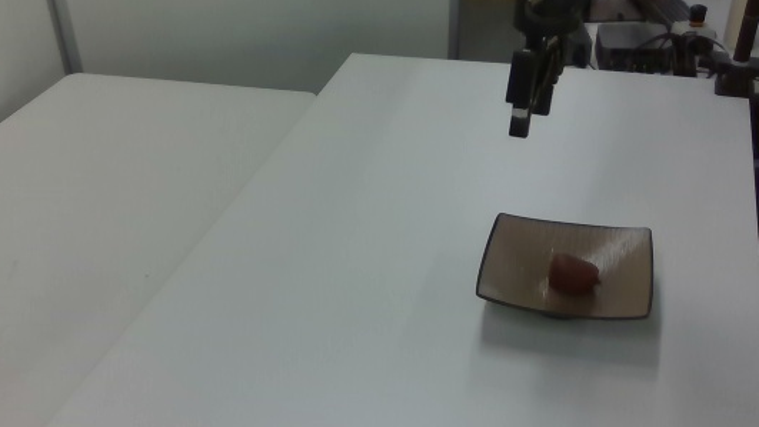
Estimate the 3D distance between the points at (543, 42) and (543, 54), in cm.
1.6
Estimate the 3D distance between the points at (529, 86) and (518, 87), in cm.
3.4
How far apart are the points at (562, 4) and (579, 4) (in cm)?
2.9
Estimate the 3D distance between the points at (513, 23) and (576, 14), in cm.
6.8
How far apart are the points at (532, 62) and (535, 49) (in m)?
0.033
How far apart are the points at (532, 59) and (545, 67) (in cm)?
4.5
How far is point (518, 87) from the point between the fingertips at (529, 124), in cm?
7.4
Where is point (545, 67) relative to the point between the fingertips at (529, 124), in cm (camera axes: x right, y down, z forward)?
0.0, -5.3, -6.7
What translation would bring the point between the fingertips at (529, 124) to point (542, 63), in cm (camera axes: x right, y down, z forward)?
-0.4, -5.7, -7.0
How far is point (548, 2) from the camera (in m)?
0.953
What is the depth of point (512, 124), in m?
1.013
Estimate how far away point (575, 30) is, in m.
0.981
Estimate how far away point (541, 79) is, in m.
0.993
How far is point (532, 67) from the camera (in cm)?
96.0
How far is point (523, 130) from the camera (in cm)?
101.2
